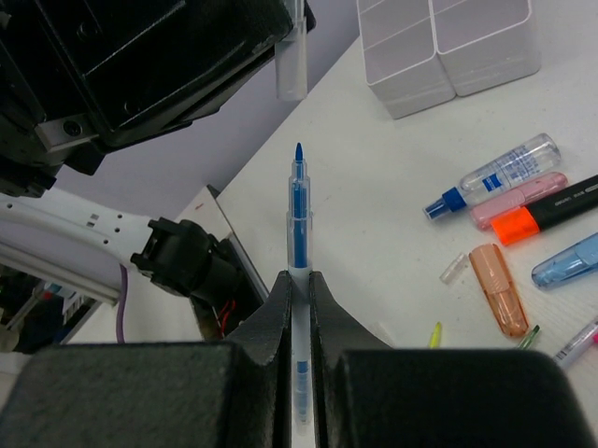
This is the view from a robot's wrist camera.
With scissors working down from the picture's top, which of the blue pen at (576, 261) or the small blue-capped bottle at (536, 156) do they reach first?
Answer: The small blue-capped bottle
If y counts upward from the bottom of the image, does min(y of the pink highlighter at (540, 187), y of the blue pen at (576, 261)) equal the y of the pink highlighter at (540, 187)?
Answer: No
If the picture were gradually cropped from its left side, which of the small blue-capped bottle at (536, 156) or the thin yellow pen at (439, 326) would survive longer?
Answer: The small blue-capped bottle
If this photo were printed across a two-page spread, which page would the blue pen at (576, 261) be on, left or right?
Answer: Right
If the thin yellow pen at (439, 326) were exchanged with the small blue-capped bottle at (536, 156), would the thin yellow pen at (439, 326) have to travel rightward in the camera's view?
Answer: Yes
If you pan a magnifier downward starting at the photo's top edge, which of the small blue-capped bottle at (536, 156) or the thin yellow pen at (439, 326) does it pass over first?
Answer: The small blue-capped bottle
